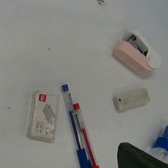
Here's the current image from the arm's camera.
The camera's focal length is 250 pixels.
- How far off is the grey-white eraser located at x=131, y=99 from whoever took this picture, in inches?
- 13.4 inches.
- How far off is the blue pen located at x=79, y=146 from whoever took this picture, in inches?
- 12.3 inches.
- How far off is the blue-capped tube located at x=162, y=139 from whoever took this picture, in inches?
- 13.4 inches.
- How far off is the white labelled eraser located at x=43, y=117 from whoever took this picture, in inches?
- 11.4 inches.
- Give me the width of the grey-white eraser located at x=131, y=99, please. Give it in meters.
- 0.027 meters.
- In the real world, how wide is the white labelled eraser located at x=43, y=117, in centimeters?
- 3.1 centimeters.
